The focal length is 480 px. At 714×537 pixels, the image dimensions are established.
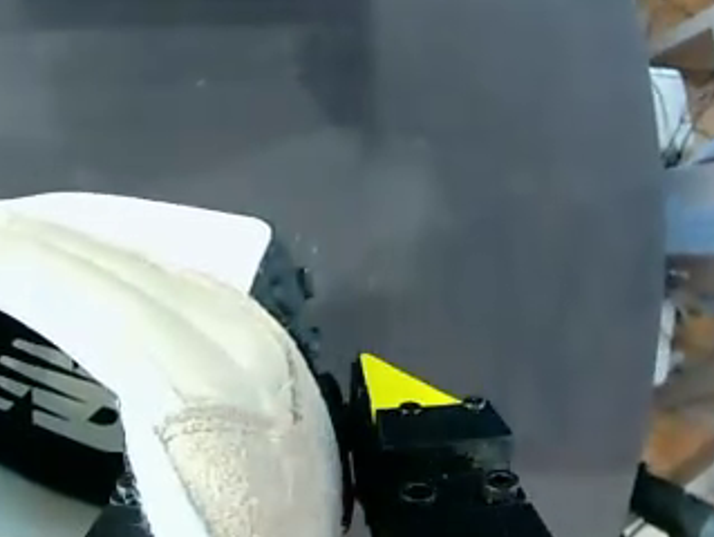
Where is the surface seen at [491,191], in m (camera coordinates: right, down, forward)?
(0.107, -0.058, 0.362)

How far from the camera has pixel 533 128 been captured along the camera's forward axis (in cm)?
36.6

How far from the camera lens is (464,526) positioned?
0.07 metres

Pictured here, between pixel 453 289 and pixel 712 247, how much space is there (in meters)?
0.53

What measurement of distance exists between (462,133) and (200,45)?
8.41 inches

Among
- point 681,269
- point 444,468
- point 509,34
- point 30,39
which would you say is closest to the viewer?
point 444,468

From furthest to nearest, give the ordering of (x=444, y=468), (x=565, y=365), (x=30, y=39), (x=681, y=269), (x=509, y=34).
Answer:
1. (x=681, y=269)
2. (x=565, y=365)
3. (x=509, y=34)
4. (x=30, y=39)
5. (x=444, y=468)

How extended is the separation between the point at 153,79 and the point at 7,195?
0.15m

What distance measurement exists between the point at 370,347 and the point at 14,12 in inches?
15.86

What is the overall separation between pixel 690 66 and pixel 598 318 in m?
1.04

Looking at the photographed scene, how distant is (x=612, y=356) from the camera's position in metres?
0.40

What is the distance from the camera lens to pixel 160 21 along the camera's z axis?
0.993 ft

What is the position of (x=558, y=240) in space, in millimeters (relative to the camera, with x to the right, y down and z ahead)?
(171, -18, 377)

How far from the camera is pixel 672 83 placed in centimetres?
88.8

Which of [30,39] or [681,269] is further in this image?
[681,269]

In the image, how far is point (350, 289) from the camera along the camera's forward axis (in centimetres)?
34.6

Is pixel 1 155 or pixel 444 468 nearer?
pixel 444 468

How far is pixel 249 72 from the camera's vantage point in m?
0.32

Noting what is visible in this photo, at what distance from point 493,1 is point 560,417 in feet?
1.23

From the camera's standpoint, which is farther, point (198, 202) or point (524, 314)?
point (524, 314)

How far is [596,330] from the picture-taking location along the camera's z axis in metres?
0.39

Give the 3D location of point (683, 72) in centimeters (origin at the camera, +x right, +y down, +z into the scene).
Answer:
(88.4, -45.9, 95.8)

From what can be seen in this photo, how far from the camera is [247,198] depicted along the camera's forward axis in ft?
1.07
